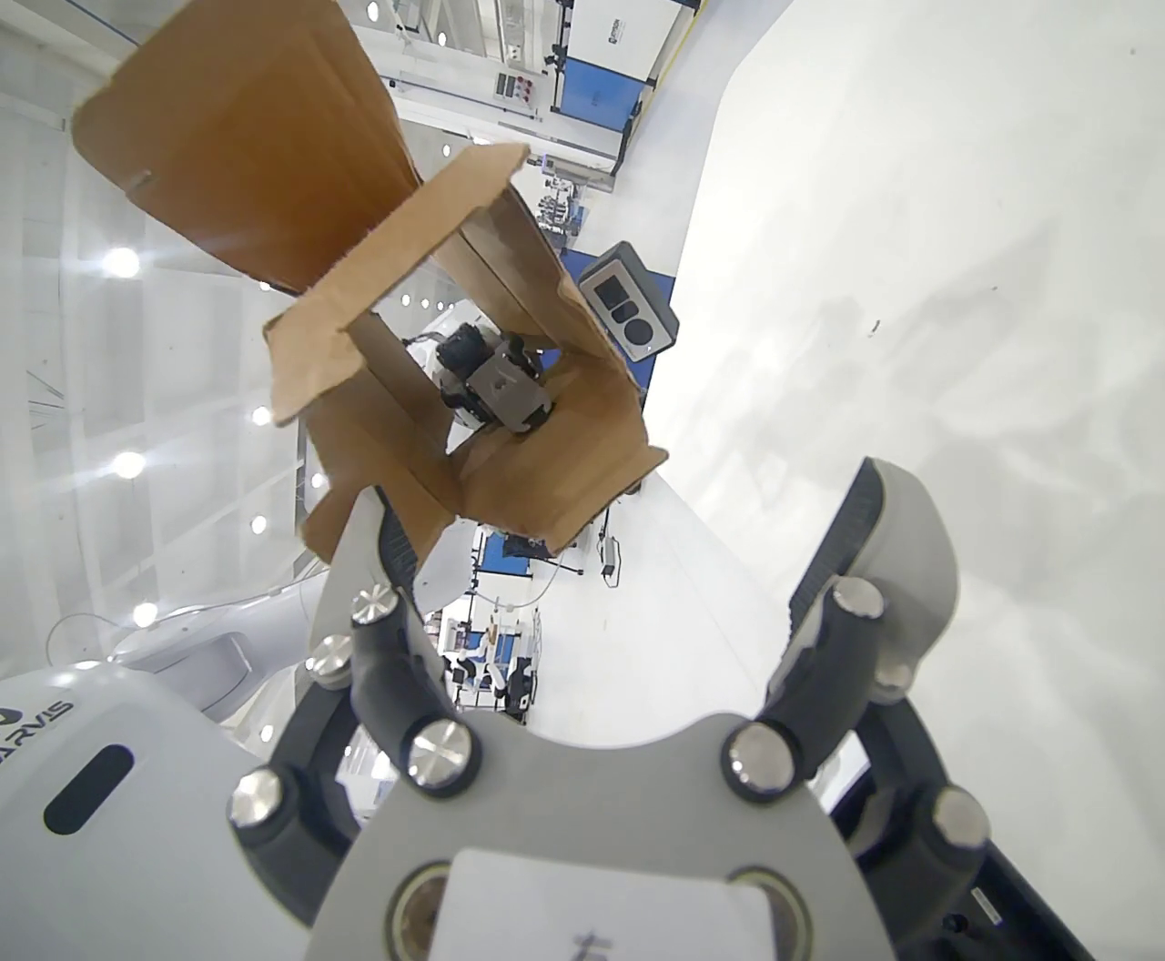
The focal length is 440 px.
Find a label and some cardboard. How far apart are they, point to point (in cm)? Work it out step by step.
Label: at (507, 905), depth ≈ 4.3 cm
Cardboard: at (252, 128), depth ≈ 10.9 cm
Difference in the image plane ≈ 16.0 cm
Depth difference = 10.9 − 4.3 = 6.6 cm
Distance = √(difference in the image plane² + depth difference²) = √(16.0² + 6.6²) = 17.3 cm
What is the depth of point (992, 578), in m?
0.195
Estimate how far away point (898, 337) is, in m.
0.272
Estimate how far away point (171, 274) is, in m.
3.697
